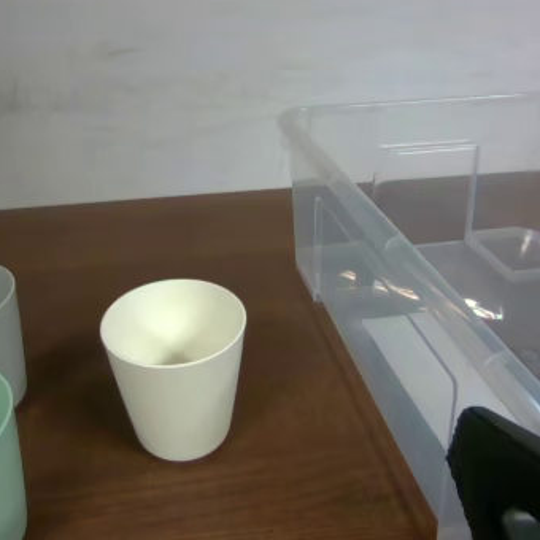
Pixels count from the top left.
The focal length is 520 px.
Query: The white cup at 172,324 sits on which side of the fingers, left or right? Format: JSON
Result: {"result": "left"}
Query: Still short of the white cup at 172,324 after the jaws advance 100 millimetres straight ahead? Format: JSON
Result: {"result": true}
